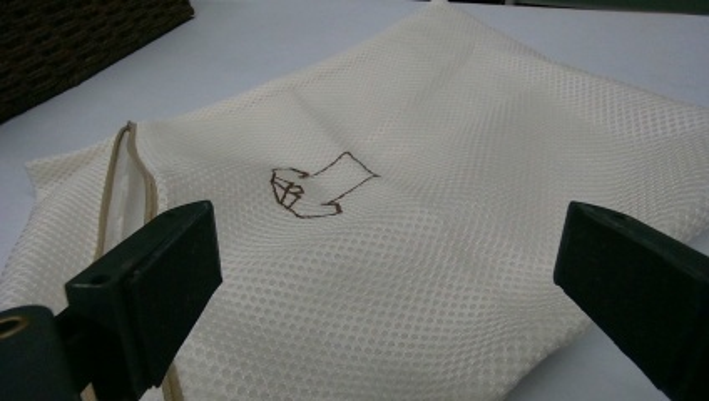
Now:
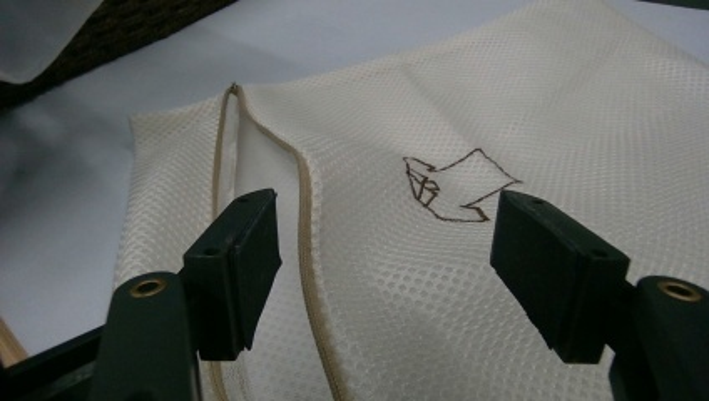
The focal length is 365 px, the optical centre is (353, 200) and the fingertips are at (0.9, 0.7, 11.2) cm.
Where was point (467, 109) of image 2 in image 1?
[343, 118]
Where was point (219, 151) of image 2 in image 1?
[110, 185]
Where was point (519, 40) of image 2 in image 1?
[391, 52]
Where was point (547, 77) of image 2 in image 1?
[413, 82]
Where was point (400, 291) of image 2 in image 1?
[248, 283]
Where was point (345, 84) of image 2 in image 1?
[235, 109]
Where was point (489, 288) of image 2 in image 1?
[329, 270]
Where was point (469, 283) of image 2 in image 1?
[310, 268]
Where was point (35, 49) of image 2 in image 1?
out of view
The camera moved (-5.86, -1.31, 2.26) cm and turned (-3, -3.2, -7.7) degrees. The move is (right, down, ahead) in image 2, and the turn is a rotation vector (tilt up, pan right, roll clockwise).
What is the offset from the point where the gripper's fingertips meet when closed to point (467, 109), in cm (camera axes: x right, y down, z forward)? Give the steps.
In image 1: (343, 118)
Lens distortion: small
Corrected for the turn = (343, 118) rotated by (3, 3.2, 7.7) degrees = (376, 98)
Disparity in x = 376 - 467 = -91 px
Pixels from centre = 376 - 353 = 23 px
Depth = (focal length * move right - pixels from centre * move ahead) / disparity = (365 * (-5.86) - 23 * 2.26) / (-91) = (-2138.9 - 51.98) / (-91) = -2190.88 / (-91) = 24.1 cm
Right of the camera = (x - centre x) * depth / focal length = (467 - 353) * 24.1 / 365 = 7.5 cm
Down from the camera = (y - centre y) * depth / focal length = (109 - 200) * 24.1 / 365 = -6.0 cm
Offset = (right, down, depth) - fingertips = (7.5, -6.0, 24.1) - (0.9, 0.7, 11.2) = (6.6, -6.7, 12.9) cm
Between the fingers? no
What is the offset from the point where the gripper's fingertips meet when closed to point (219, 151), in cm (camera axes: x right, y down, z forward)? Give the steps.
In image 1: (110, 185)
Lens distortion: small
Corrected for the turn = (110, 185) rotated by (3, 3.2, 7.7) degrees = (142, 136)
Disparity in x = 142 - 219 = -77 px
Pixels from centre = 142 - 353 = -211 px
Depth = (focal length * move right - pixels from centre * move ahead) / disparity = (365 * (-5.86) - (-211) * 2.26) / (-77) = (-2138.9 - (-476.86)) / (-77) = -1662.04 / (-77) = 21.6 cm
Right of the camera = (x - centre x) * depth / focal length = (219 - 353) * 21.6 / 365 = -7.9 cm
Down from the camera = (y - centre y) * depth / focal length = (151 - 200) * 21.6 / 365 = -2.9 cm
Offset = (right, down, depth) - fingertips = (-7.9, -2.9, 21.6) - (0.9, 0.7, 11.2) = (-8.8, -3.6, 10.4) cm
Between the fingers? no
